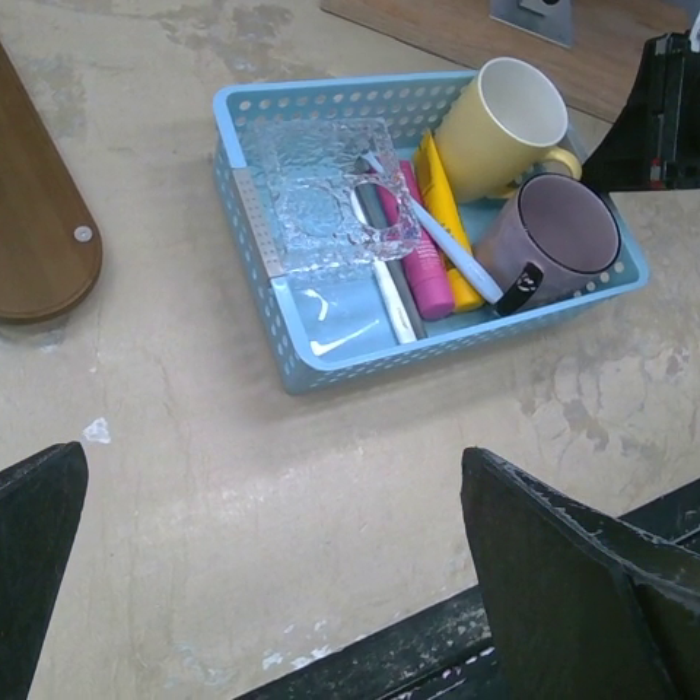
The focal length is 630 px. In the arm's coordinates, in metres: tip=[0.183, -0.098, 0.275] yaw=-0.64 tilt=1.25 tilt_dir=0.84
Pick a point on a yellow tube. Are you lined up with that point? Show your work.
Yellow tube: at (429, 171)
Spot straight below the gripper: (167, 554)
Error right in the image ≈ 0.181 m
Error up in the image ≈ 0.301 m
Image right, in the arm's axes = (cos(yaw), sin(yaw)) = (cos(-0.64), sin(-0.64)) = (0.802, -0.597)
Image up, in the arm's axes = (-sin(yaw), cos(yaw)) = (0.597, 0.802)
Move = error right * image right + error up * image up = 0.181 * (0.802, -0.597) + 0.301 * (0.597, 0.802) = (0.325, 0.133) m
Target = tip + move = (0.183, -0.098) + (0.325, 0.133) = (0.508, 0.035) m
Length of the move = sqrt(0.325^2 + 0.133^2) = 0.351 m
Lined up (within 0.02 m)? 0.351 >= 0.02, so no
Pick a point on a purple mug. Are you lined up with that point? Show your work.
Purple mug: at (550, 244)
Spot straight below the gripper: (167, 554)
Error right in the image ≈ 0.262 m
Error up in the image ≈ 0.227 m
Image right, in the arm's axes = (cos(yaw), sin(yaw)) = (cos(-0.64), sin(-0.64)) = (0.802, -0.597)
Image up, in the arm's axes = (-sin(yaw), cos(yaw)) = (0.597, 0.802)
Move = error right * image right + error up * image up = 0.262 * (0.802, -0.597) + 0.227 * (0.597, 0.802) = (0.346, 0.026) m
Target = tip + move = (0.183, -0.098) + (0.346, 0.026) = (0.529, -0.072) m
Length of the move = sqrt(0.346^2 + 0.026^2) = 0.347 m
Lined up (within 0.02 m)? 0.347 >= 0.02, so no
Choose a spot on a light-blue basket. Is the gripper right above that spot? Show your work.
Light-blue basket: at (404, 98)
Spot straight below the gripper: (167, 554)
Error right in the image ≈ 0.150 m
Error up in the image ≈ 0.343 m
Image right, in the arm's axes = (cos(yaw), sin(yaw)) = (cos(-0.64), sin(-0.64)) = (0.802, -0.597)
Image up, in the arm's axes = (-sin(yaw), cos(yaw)) = (0.597, 0.802)
Move = error right * image right + error up * image up = 0.150 * (0.802, -0.597) + 0.343 * (0.597, 0.802) = (0.325, 0.186) m
Target = tip + move = (0.183, -0.098) + (0.325, 0.186) = (0.508, 0.088) m
Length of the move = sqrt(0.325^2 + 0.186^2) = 0.374 m
Lined up (within 0.02 m)? 0.374 >= 0.02, so no
